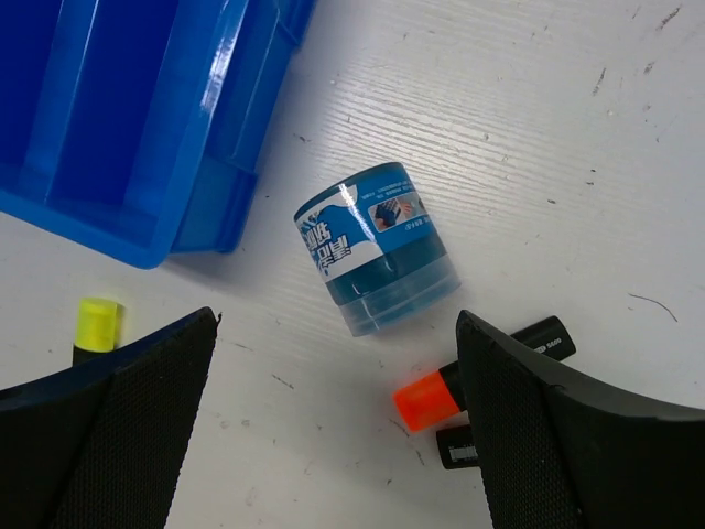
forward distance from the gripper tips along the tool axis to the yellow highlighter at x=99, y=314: 8 centimetres
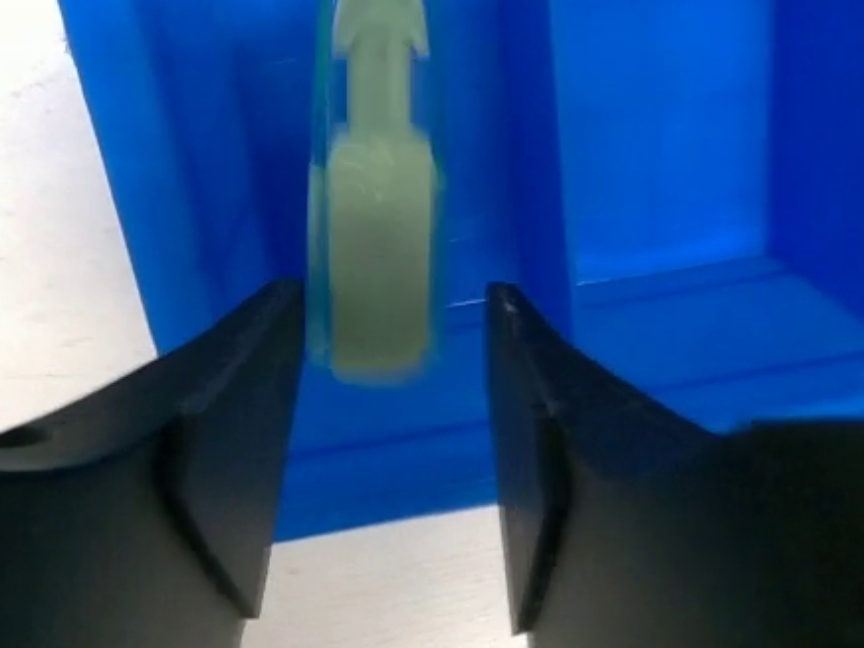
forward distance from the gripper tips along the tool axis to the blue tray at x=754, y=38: 10 centimetres
